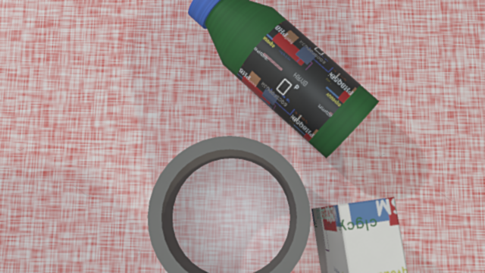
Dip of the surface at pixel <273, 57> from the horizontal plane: 12°
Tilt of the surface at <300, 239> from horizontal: 0°
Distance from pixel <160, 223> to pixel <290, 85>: 10.9 centimeters
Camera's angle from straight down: 9°
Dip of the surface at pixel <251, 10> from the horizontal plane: 33°
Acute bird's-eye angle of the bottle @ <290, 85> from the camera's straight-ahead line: 45°
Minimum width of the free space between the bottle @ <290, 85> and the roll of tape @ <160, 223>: 2.0 centimeters
